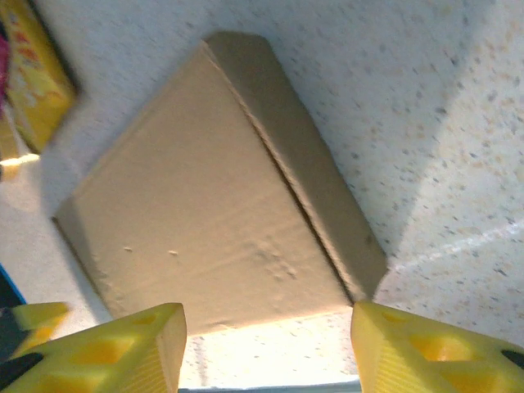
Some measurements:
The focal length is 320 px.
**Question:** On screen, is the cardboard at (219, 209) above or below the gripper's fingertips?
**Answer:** above

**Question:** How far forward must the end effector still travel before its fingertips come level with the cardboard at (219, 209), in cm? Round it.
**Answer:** 10 centimeters

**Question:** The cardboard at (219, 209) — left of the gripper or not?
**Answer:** yep

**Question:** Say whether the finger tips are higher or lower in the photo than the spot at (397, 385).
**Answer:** higher

